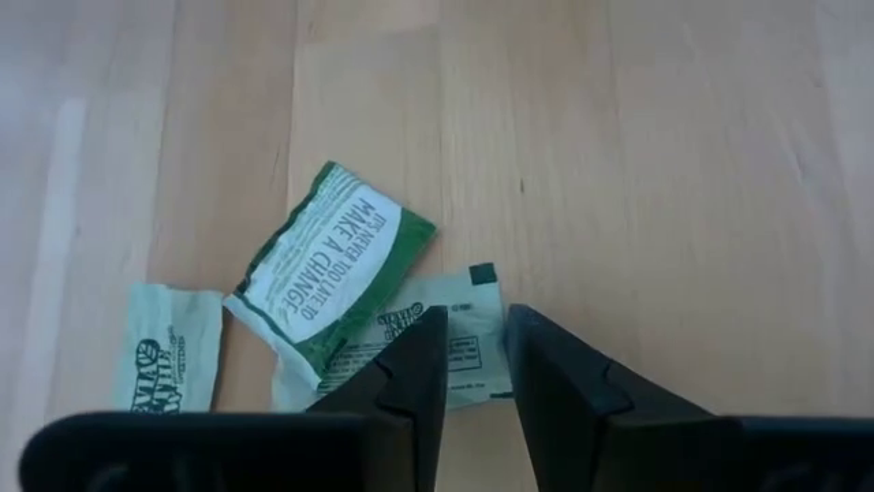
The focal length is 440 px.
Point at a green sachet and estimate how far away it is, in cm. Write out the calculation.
Position in the image: (325, 272)
Endpoints: (270, 344), (384, 196)
Size in pixels = sqrt((384 - 270)**2 + (344 - 196)**2) = 187 px
Real size ~ 4.7 cm
Distance from the camera = focal length * real size / size in pixels = 440 * 4.7 / 187 = 11.1 cm
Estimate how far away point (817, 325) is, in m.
0.080
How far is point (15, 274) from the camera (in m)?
0.137
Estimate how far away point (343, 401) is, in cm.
6.2
